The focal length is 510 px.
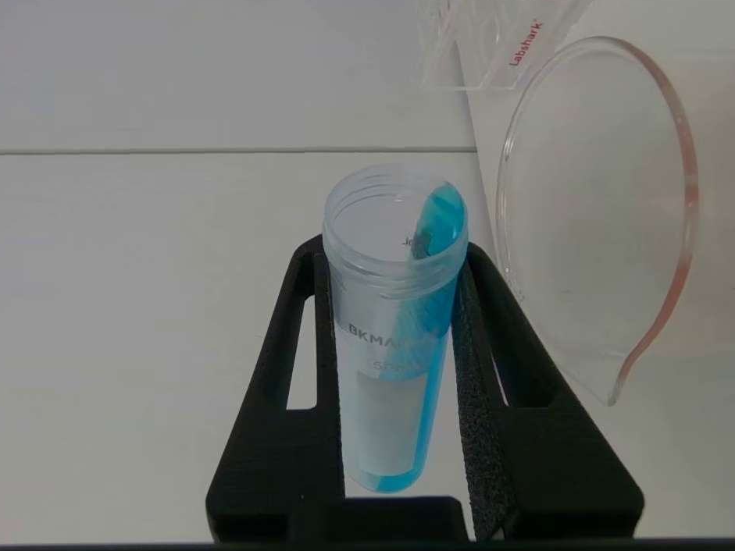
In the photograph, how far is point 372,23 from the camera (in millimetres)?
455

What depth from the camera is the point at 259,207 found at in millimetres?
391

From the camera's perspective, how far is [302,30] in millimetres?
439

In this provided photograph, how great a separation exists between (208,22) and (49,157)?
175 mm

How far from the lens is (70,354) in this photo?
0.338m

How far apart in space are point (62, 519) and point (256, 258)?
0.692ft

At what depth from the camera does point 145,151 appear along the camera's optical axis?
386 millimetres

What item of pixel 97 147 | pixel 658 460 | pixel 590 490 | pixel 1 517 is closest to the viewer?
pixel 590 490

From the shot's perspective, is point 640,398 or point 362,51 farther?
point 362,51

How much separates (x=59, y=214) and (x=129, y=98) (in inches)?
4.27

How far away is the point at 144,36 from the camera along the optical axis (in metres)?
0.412

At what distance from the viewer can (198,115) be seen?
40.2 cm

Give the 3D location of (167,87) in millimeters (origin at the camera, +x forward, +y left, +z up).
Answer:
(403, 164, 154)

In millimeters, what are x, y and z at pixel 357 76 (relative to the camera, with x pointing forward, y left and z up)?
(438, 9, 174)

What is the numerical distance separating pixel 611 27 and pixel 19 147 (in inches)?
16.29

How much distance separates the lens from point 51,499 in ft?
1.021

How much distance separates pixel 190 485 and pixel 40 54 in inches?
14.01

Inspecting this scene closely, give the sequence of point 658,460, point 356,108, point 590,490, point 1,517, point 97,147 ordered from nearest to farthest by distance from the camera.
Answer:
1. point 590,490
2. point 658,460
3. point 1,517
4. point 97,147
5. point 356,108

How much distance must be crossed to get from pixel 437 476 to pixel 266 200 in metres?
0.241

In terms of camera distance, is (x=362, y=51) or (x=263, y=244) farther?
(x=362, y=51)

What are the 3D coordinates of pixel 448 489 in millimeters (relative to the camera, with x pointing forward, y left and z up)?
(356, -57, -150)

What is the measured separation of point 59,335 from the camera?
339 mm
